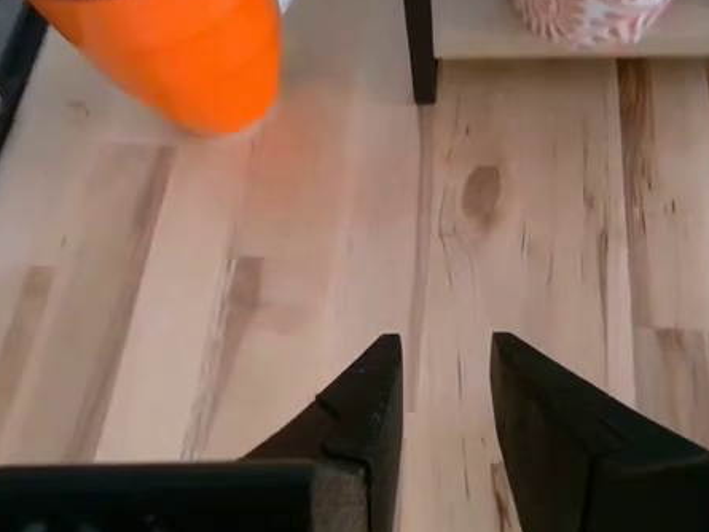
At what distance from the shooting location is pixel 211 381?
22.8 centimetres

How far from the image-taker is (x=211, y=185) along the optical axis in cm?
26.1

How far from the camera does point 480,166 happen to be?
24.4 cm

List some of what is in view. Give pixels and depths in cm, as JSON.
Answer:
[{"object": "mug", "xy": [207, 67], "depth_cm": 20.6}]

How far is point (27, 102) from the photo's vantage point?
0.295 metres

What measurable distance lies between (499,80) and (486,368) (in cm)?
14.7

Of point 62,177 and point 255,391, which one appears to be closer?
point 255,391

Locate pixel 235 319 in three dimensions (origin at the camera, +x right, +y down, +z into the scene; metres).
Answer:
(-0.052, 0.024, 0.236)

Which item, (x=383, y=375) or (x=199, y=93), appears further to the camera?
(x=199, y=93)

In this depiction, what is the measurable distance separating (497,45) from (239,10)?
0.105 meters

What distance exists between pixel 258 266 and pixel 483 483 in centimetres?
13.4

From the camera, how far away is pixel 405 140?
254 mm

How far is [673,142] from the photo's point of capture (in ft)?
0.768

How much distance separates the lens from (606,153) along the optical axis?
9.33 inches

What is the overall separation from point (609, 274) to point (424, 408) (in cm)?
9.9

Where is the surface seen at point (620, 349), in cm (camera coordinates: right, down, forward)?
(11.1, 3.5, 20.6)

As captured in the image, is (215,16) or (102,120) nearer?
(215,16)

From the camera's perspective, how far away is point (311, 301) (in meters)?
0.233
